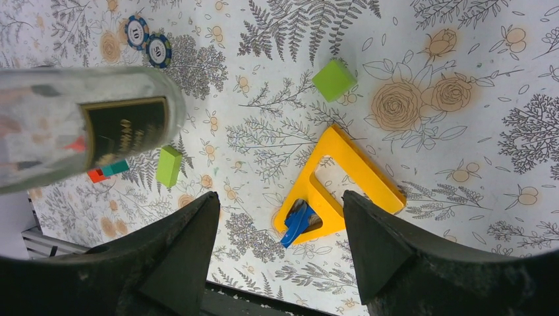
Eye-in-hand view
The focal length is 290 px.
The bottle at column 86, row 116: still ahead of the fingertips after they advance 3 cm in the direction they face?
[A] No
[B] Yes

B

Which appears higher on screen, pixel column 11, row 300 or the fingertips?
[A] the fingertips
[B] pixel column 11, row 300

A

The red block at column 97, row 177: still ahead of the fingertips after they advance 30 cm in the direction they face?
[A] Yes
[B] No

B

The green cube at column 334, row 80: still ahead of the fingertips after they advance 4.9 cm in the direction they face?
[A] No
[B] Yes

B

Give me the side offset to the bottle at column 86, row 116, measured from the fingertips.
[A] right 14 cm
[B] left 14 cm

B

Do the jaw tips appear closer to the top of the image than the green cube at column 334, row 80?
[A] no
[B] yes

A

